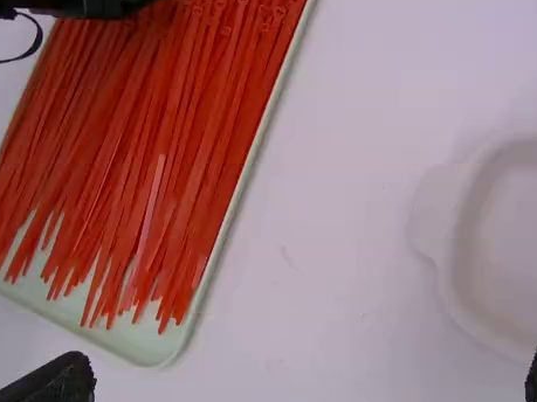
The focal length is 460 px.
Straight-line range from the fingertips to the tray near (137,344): 31.6cm.
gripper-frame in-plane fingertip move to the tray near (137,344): 14.0cm left, 18.8cm down.
